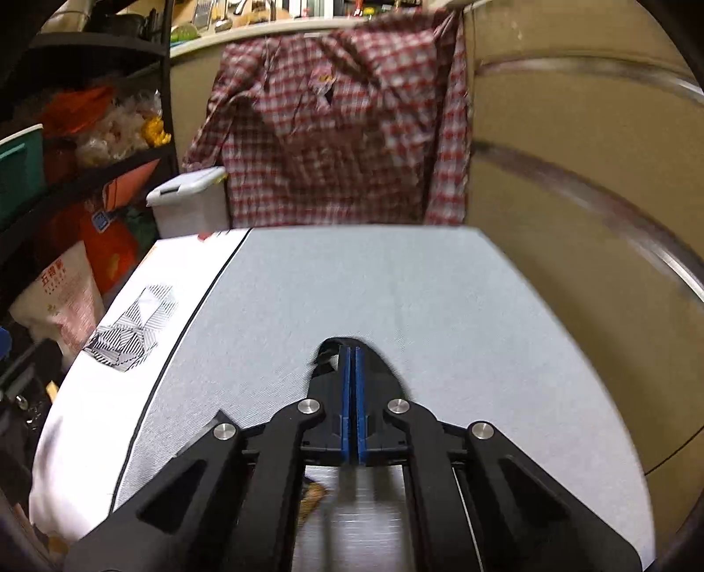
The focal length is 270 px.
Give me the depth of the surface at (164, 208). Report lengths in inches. 23.1 inches from the camera.
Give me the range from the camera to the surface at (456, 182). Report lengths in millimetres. 507 millimetres, roughly.
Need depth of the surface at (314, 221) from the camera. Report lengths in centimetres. Close to 88.4 centimetres.
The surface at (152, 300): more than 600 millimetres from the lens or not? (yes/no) No.
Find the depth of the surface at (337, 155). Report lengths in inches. Depth: 28.3 inches.
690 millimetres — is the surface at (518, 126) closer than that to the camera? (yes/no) Yes.
